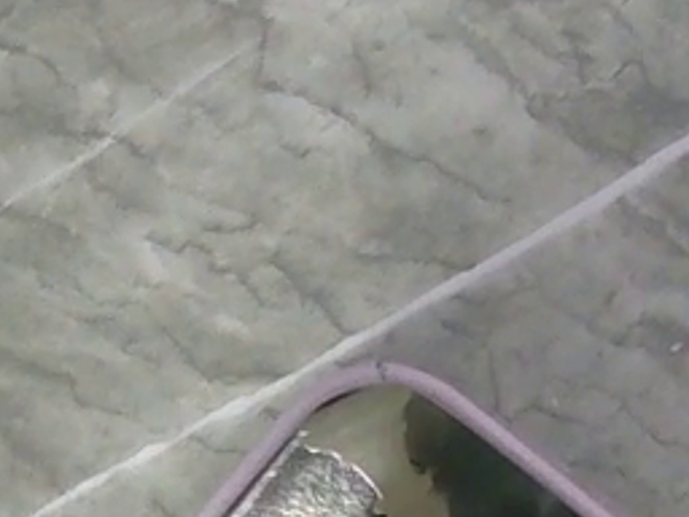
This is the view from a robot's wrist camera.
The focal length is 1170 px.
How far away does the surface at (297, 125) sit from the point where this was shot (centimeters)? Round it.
17

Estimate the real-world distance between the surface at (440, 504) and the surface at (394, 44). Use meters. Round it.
0.06

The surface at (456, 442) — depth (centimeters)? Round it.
16

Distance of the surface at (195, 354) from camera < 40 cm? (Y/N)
Y

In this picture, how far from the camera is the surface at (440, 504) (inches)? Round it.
6

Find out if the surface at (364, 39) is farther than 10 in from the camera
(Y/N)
N

